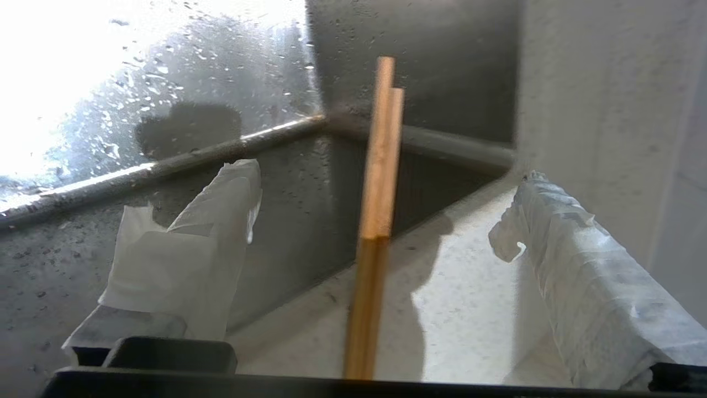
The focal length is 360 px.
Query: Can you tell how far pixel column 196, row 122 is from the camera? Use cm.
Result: 29.9 cm.
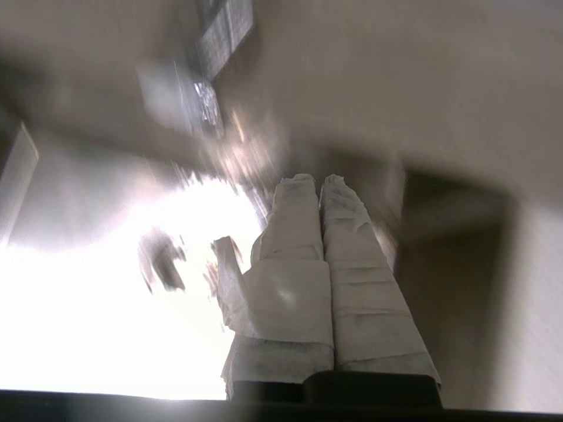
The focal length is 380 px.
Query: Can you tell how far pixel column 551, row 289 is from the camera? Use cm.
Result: 27.2 cm.
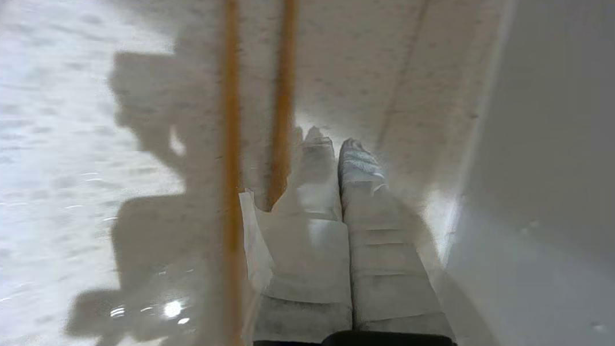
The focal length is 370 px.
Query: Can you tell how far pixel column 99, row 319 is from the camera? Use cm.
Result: 13.0 cm.
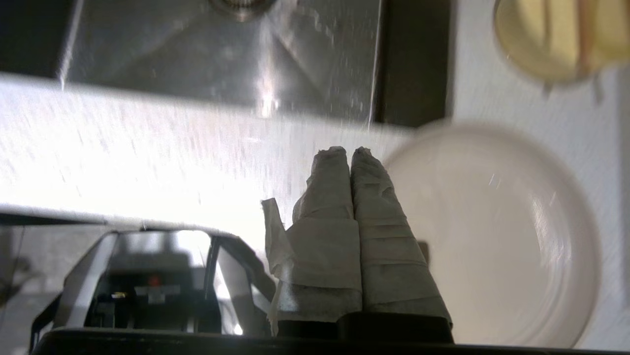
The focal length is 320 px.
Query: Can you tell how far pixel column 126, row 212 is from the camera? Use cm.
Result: 26.4 cm.
